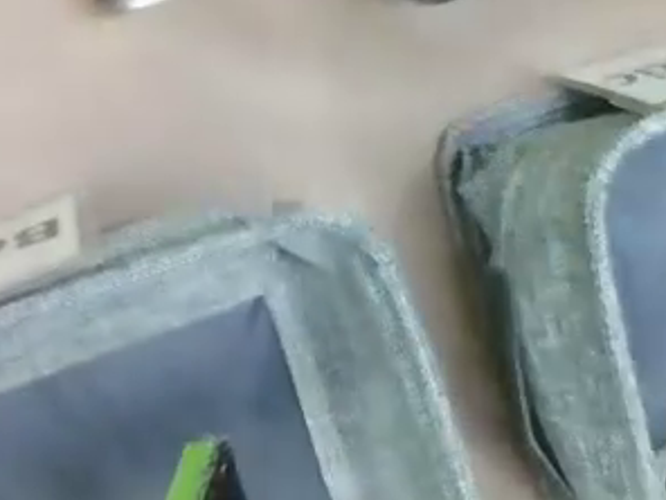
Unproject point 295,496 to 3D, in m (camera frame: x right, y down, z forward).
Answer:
(-0.017, 0.107, 0.345)

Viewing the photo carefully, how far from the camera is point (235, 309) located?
33.5cm

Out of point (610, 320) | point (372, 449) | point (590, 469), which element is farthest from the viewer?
point (372, 449)

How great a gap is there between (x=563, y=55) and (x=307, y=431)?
212mm

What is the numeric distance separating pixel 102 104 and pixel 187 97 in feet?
0.12

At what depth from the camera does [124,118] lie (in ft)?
1.08

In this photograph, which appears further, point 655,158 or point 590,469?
point 655,158

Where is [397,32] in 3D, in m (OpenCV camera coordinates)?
(0.028, -0.096, 0.354)

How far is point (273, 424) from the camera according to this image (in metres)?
0.34

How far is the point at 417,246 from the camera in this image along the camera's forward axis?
1.176 feet

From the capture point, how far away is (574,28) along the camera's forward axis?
0.37m

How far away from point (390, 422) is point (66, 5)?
218 mm

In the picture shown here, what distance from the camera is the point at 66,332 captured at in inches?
12.48

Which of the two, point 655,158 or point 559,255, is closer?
point 559,255

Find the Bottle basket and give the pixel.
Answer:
[34,336]

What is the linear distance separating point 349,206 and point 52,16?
151 mm

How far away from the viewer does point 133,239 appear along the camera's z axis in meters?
0.28

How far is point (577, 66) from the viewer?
374 millimetres
